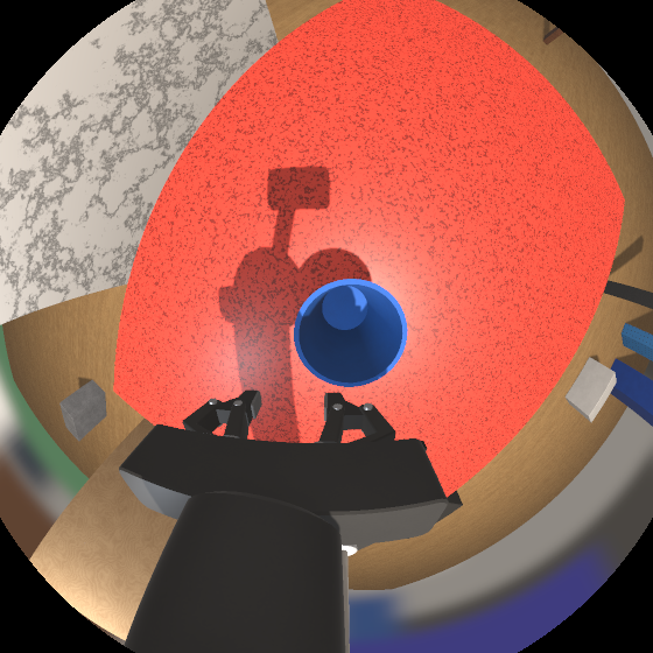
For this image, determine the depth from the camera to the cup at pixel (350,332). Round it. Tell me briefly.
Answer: Depth: 20 cm.
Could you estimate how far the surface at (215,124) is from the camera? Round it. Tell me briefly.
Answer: Approximately 15 cm.
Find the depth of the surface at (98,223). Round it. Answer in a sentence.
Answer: The surface at (98,223) sits about 29 cm away.
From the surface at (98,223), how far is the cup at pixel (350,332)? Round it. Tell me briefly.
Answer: Approximately 55 cm.
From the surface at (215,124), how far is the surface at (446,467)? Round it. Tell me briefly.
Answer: Around 51 cm.
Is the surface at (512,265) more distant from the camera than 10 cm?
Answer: Yes
